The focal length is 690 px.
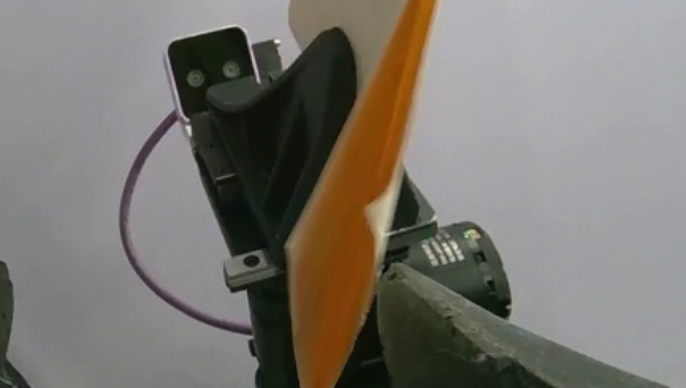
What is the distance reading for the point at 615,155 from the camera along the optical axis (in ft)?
2.56

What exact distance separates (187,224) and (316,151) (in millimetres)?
632

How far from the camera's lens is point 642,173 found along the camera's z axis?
2.566ft

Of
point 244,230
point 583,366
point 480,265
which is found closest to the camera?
point 583,366

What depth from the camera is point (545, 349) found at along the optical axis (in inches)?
4.07

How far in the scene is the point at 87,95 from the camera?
794mm

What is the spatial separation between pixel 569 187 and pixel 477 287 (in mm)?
485

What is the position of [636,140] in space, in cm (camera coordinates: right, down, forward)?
(29.5, -5.6, 77.7)

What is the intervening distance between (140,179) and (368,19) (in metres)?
0.68

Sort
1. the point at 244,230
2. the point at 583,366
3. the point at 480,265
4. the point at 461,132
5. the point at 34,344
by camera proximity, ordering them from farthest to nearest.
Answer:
the point at 34,344
the point at 461,132
the point at 480,265
the point at 244,230
the point at 583,366

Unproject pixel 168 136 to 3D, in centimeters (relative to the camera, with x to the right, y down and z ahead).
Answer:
(-20.9, -6.9, 80.2)

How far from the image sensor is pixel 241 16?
78.2cm

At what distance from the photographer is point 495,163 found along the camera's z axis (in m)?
0.78

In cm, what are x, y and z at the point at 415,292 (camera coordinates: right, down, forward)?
(1.3, 1.8, 13.1)

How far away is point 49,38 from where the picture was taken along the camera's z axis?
78.4 centimetres

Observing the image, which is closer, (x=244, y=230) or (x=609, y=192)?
(x=244, y=230)

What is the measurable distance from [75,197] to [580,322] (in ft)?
1.97

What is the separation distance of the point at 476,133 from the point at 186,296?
0.39 m

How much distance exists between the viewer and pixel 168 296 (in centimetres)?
82.4

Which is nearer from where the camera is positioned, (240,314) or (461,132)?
(461,132)

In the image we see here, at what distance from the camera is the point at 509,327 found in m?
0.11

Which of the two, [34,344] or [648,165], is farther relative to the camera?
[34,344]

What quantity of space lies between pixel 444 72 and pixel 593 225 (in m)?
0.23
